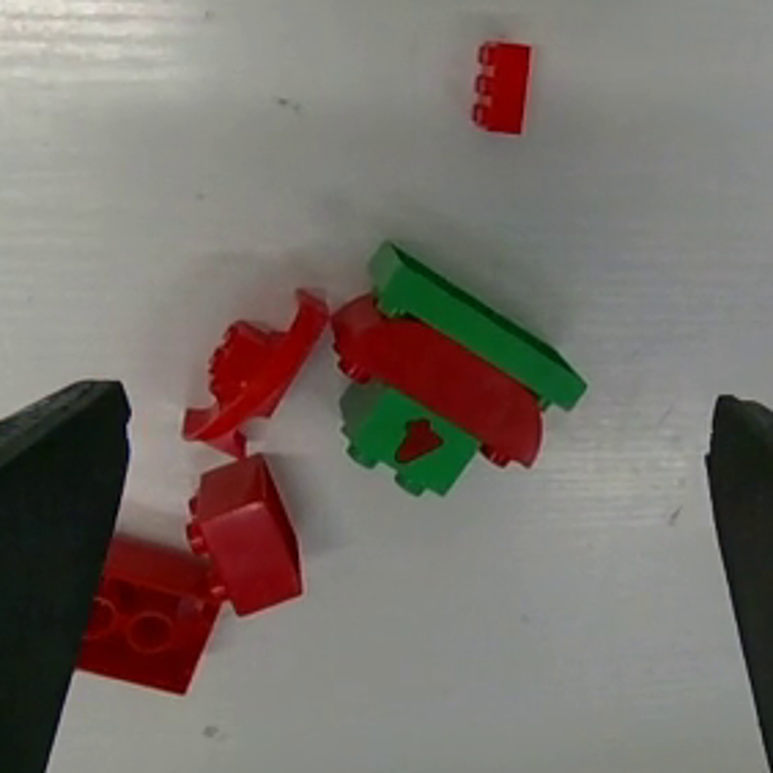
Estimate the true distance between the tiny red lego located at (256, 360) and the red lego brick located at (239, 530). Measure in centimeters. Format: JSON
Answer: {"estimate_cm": 4.5}
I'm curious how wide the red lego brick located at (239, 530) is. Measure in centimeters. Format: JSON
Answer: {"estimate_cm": 2.5}
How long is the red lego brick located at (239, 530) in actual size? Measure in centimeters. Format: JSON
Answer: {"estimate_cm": 4.1}
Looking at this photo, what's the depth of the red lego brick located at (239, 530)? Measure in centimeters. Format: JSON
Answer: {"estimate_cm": 28.6}
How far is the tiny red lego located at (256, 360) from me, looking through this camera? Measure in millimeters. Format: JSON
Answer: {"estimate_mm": 285}
